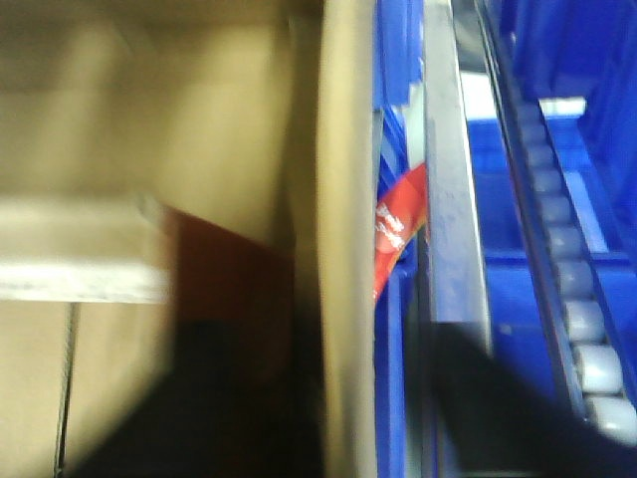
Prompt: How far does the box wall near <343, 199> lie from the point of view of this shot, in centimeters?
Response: Around 8.7 centimeters

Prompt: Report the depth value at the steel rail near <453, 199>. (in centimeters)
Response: Around 37.9 centimeters

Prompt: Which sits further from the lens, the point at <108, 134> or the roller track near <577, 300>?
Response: The roller track near <577, 300>

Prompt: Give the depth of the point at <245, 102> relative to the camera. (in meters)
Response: Around 0.307 meters

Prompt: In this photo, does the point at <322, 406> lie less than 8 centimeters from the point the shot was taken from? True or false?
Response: False

